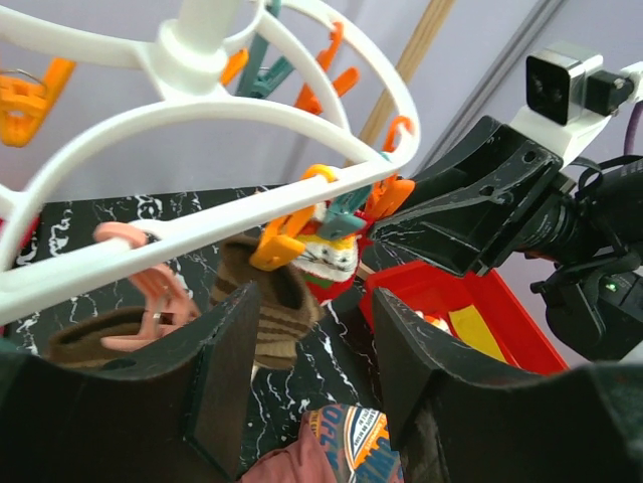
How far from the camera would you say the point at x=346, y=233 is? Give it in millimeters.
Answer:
Roughly 240 mm.
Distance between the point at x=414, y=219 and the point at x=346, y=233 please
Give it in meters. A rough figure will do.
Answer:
0.05 m or so.
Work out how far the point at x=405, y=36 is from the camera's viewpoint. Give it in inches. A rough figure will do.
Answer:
25 in or so.
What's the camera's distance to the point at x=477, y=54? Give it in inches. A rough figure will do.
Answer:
Depth: 29 in.
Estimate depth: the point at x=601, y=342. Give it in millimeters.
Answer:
That's 300 mm.
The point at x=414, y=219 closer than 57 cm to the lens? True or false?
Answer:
True
